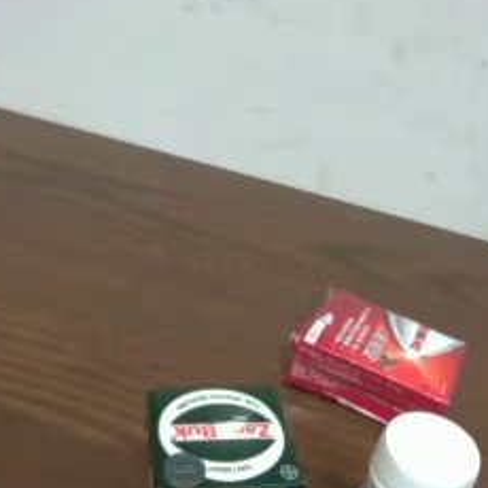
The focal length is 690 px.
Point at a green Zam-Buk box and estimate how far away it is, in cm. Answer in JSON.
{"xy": [230, 478], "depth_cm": 28.6}
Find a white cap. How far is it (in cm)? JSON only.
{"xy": [427, 459], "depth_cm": 19.5}
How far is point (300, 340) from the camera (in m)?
0.364
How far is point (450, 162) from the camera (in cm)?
56.2
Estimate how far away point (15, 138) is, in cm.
56.5
